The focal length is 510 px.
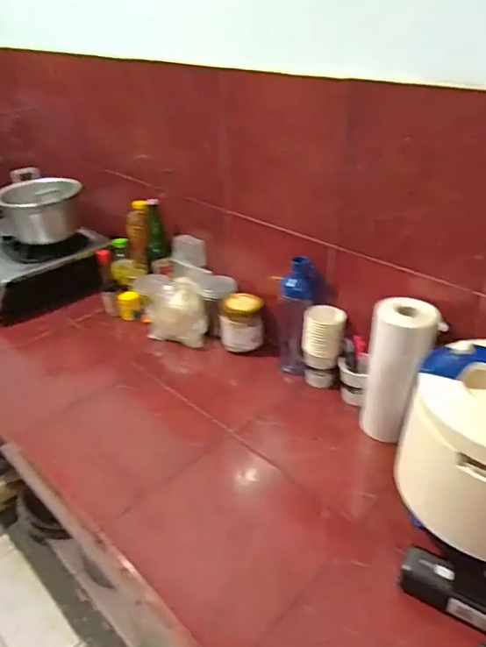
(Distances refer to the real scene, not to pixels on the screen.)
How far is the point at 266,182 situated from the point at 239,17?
1041mm

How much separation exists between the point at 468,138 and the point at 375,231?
23.3 cm

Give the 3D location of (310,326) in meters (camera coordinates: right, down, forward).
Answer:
(0.139, 0.006, 1.052)

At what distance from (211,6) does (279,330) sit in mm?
1326

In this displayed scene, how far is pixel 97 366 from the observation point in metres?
1.246

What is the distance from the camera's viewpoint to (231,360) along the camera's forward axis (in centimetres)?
123.3

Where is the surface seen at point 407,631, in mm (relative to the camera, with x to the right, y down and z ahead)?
(212, 398, 664)

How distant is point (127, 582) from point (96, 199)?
1.372 metres

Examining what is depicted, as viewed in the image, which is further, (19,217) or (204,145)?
(19,217)

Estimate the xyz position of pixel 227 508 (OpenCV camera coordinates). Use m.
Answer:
(-0.026, 0.307, 0.856)

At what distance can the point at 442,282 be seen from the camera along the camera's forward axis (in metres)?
0.865

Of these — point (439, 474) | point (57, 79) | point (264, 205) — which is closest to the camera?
point (439, 474)

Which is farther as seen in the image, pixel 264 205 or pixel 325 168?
pixel 264 205

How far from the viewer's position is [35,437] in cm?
106.8

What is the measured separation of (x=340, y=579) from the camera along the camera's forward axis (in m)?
0.728

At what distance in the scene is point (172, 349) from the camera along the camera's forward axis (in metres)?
1.266

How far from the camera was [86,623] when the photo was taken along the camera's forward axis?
4.704ft

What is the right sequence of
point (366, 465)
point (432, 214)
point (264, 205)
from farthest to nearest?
point (264, 205) → point (366, 465) → point (432, 214)

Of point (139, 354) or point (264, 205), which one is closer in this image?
point (264, 205)

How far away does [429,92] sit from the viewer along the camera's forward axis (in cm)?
75.2

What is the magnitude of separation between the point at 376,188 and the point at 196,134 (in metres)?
0.488

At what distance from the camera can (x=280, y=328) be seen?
114.4cm

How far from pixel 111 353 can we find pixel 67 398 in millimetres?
159
